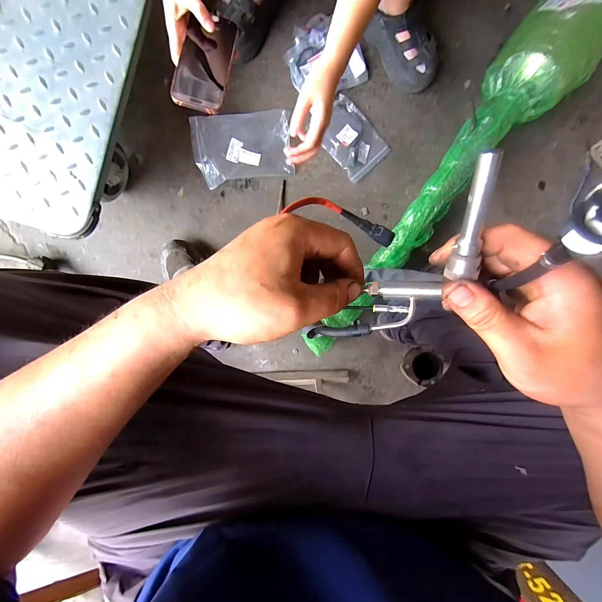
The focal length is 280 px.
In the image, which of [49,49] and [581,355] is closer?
[581,355]

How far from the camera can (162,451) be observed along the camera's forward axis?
245 mm

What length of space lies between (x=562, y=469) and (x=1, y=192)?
2.787 feet

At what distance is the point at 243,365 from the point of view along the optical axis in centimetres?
73.5

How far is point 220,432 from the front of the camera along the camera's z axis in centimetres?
25.4

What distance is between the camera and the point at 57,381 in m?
0.157

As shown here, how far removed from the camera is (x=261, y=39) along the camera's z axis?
2.180 ft

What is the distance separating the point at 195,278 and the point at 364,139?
0.717 metres

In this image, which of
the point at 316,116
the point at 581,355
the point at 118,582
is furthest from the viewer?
the point at 316,116

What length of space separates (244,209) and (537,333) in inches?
25.93

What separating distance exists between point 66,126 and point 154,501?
1.959 feet

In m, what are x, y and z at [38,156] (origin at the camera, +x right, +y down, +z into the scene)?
(-0.448, -0.247, 0.475)

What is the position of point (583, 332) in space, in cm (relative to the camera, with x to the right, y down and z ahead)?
(16.9, 1.9, 16.6)

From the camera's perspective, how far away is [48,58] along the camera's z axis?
0.471 m

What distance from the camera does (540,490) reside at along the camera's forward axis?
10.62 inches

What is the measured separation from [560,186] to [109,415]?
1.122 metres

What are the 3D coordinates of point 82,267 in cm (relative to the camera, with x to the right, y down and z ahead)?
(-51.7, -7.9, 65.9)

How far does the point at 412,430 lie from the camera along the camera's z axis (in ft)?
0.908

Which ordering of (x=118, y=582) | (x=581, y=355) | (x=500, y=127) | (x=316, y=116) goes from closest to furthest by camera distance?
(x=581, y=355) → (x=118, y=582) → (x=316, y=116) → (x=500, y=127)

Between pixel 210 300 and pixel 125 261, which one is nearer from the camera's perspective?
pixel 210 300

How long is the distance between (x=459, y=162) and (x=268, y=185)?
0.450 meters

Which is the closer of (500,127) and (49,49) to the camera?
(49,49)

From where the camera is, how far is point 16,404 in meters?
0.153
